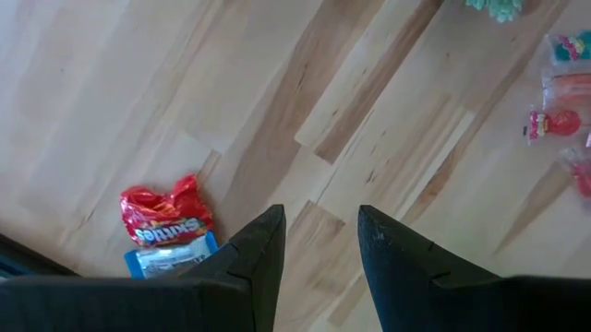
- horizontal and vertical gripper correction for the blue-and-white wrapper at (171, 261): left 0.12 m and down 0.11 m
- required lateral move for the red packet at (167, 214): left
